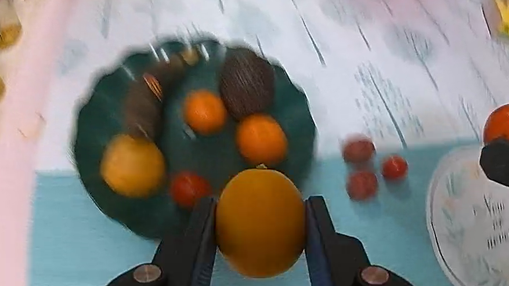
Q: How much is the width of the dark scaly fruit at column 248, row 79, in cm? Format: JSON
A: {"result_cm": 5.5}
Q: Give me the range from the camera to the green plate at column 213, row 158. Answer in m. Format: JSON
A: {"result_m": 0.342}
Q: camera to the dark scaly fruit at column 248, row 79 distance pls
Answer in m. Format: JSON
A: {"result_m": 0.341}
